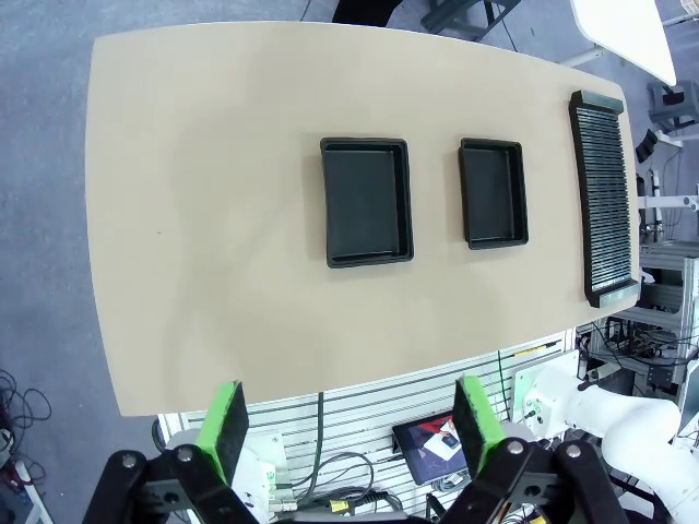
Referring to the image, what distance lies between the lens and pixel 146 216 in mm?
506

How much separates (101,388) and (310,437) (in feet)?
3.376

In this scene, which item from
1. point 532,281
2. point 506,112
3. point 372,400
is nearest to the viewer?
point 506,112

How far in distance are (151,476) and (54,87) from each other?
5.436 ft

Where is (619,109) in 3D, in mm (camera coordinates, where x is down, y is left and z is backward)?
(-378, -645, -727)

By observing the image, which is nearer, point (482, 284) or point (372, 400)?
point (482, 284)

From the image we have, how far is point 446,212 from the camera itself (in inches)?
25.67

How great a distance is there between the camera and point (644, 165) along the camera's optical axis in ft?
7.332

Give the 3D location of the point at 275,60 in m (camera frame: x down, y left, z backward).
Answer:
(-0.318, 0.114, -0.538)

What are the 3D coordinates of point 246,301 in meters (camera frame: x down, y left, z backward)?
(0.051, 0.153, -0.563)

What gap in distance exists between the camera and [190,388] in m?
0.547

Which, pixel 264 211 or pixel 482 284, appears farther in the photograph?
pixel 482 284

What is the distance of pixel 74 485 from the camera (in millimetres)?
1237

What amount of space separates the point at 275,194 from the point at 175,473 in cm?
50.2

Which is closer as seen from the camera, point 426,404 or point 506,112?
point 506,112

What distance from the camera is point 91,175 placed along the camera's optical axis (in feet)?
1.546

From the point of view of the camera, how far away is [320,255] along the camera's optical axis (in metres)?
0.591

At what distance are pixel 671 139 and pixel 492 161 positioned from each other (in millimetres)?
2989

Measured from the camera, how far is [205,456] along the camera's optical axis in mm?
97

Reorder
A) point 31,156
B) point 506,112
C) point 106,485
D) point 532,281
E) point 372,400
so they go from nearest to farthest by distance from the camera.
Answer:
point 106,485 < point 506,112 < point 532,281 < point 372,400 < point 31,156

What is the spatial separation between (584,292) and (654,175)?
220.3cm

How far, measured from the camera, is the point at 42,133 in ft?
3.607

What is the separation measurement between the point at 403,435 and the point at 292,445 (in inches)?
9.47
